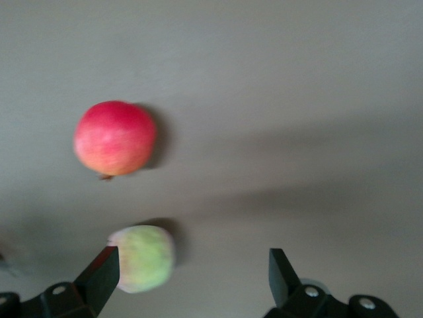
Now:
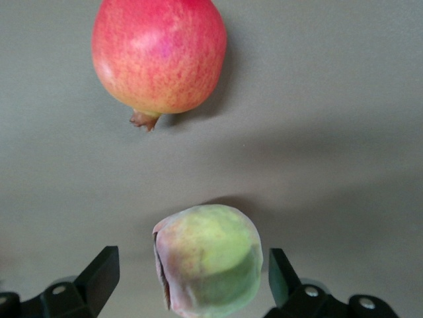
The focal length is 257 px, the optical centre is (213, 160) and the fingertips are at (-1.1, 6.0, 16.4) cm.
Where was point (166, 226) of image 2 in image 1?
[115, 238]
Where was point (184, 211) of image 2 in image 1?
[127, 229]
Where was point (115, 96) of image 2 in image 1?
[87, 166]
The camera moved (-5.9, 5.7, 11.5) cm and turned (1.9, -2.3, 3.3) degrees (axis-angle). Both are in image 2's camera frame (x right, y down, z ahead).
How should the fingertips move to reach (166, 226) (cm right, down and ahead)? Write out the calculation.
Match in image 1: (115, 238)
Lens distortion: small
Corrected for the turn = (115, 238) rotated by (-1.9, 2.3, -3.3) degrees = (130, 251)
Parallax in x = 130 - 166 = -36 px
Pixels from centre = 130 - 213 = -83 px
Depth = (focal length * move right - pixels from centre * move ahead) / parallax = (257 * (-5.9) - (-83) * 11.5) / (-36) = (-1516.3 - (-954.5)) / (-36) = -561.8 / (-36) = 15.6 cm
Right of the camera = (x - centre x) * depth / focal length = (166 - 213) * 15.6 / 257 = -2.9 cm
Down from the camera = (y - centre y) * depth / focal length = (226 - 160) * 15.6 / 257 = 4.0 cm
From the fingertips = (right, down, depth) - fingertips = (-2.9, 4.0, 15.6) - (-1.1, 6.0, 16.4) = (-1.8, -2.0, -0.8) cm
Would closing now pinch that exact spot? no
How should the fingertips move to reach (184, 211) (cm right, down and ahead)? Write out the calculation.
Match in image 1: (127, 229)
Lens distortion: small
Corrected for the turn = (127, 229) rotated by (-1.9, 2.3, -3.3) degrees = (142, 242)
Parallax in x = 142 - 184 = -42 px
Pixels from centre = 142 - 213 = -71 px
Depth = (focal length * move right - pixels from centre * move ahead) / parallax = (257 * (-5.9) - (-71) * 11.5) / (-42) = (-1516.3 - (-816.5)) / (-42) = -699.8 / (-42) = 16.7 cm
Right of the camera = (x - centre x) * depth / focal length = (184 - 213) * 16.7 / 257 = -1.9 cm
Down from the camera = (y - centre y) * depth / focal length = (211 - 160) * 16.7 / 257 = 3.3 cm
From the fingertips = (right, down, depth) - fingertips = (-1.9, 3.3, 16.7) - (-1.1, 6.0, 16.4) = (-0.8, -2.7, 0.3) cm
Would closing now pinch that exact spot? no
